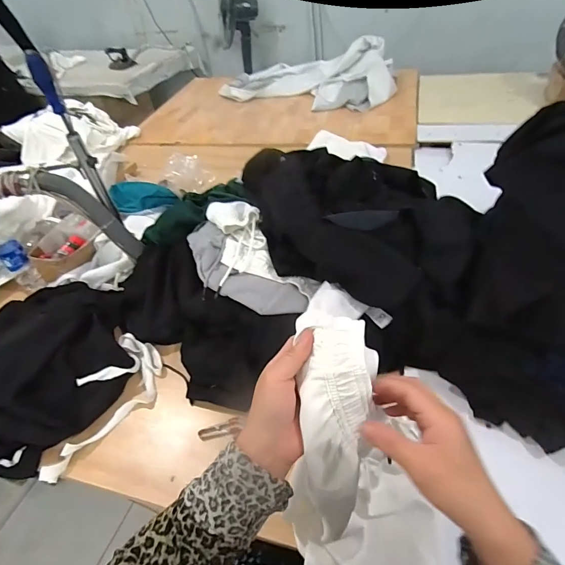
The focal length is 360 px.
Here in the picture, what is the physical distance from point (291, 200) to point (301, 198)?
0.88 inches

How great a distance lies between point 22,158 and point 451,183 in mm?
1550

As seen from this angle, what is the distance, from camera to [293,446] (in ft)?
1.07

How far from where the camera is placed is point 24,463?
0.61 m

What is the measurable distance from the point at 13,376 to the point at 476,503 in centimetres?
72.4

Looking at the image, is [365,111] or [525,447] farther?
[365,111]

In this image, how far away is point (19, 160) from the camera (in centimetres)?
142.2

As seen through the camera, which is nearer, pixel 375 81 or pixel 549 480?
pixel 549 480

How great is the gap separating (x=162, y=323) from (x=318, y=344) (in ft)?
1.71

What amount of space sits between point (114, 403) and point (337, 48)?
2446mm

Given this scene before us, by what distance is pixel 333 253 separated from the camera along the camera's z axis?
63.3cm

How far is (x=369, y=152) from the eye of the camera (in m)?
1.23

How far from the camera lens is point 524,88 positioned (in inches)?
55.95

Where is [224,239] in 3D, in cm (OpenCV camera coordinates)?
(-12.1, -9.0, 75.1)

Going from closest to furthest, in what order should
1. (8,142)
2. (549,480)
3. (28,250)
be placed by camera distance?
1. (549,480)
2. (28,250)
3. (8,142)

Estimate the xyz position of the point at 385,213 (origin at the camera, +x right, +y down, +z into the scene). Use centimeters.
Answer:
(17.7, -11.9, 62.5)

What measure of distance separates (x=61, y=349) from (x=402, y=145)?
1176 millimetres

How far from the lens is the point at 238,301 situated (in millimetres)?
673

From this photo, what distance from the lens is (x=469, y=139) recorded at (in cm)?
121.4

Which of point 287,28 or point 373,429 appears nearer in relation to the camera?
point 373,429

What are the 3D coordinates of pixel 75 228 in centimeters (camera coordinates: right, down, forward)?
(-55.8, -14.5, 97.6)

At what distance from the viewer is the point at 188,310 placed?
764 millimetres

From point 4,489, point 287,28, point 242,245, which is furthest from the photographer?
point 287,28
